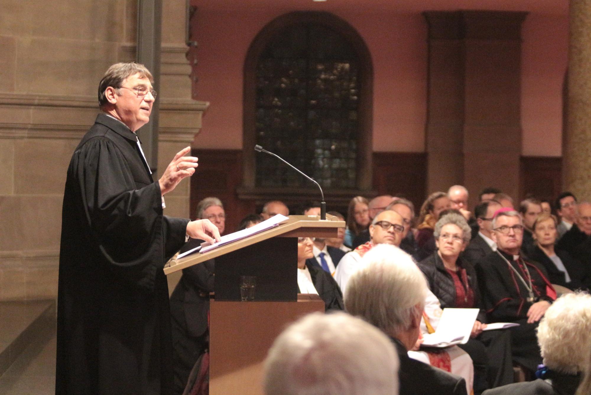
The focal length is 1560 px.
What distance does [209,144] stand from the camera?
92.8ft

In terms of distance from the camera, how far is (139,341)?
604cm

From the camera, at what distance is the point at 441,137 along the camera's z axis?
28.2 m

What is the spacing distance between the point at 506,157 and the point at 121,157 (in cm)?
2222

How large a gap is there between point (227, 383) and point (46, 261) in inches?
233

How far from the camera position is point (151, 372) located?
6.11 metres

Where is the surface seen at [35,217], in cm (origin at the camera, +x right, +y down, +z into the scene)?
(-200, 15, 1198)

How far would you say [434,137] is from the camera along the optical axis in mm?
28216

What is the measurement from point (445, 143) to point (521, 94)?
1825 millimetres

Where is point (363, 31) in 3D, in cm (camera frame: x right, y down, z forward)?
(127, -309, 2899)

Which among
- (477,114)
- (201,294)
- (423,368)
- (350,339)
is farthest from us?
(477,114)

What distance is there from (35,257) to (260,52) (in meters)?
17.0

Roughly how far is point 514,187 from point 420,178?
1812 mm

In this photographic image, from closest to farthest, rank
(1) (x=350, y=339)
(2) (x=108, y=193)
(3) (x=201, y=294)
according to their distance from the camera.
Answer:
(1) (x=350, y=339) < (2) (x=108, y=193) < (3) (x=201, y=294)

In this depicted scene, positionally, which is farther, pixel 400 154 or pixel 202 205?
pixel 400 154

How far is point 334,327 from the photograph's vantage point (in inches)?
103

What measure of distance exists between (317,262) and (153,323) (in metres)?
5.66

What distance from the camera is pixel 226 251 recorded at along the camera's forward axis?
5.72 m

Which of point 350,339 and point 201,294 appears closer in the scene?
point 350,339

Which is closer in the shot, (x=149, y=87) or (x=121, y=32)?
(x=149, y=87)

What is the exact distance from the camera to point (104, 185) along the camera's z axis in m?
5.90

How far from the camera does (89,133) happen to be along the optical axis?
20.5ft

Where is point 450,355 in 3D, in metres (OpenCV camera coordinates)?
(0.95, 0.96, 9.53)
